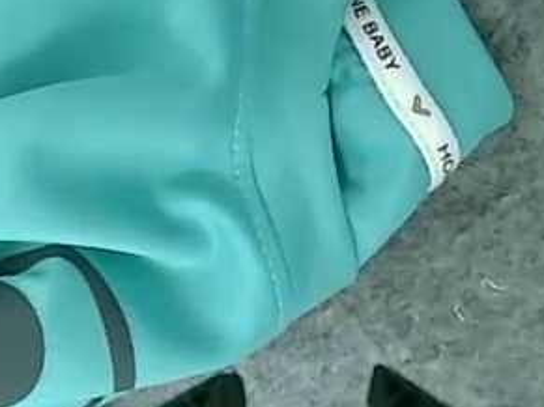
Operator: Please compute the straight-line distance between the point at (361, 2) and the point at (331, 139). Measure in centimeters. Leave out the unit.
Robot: 2.9
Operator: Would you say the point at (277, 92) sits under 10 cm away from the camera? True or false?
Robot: False.
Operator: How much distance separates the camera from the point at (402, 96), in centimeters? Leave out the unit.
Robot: 18.4
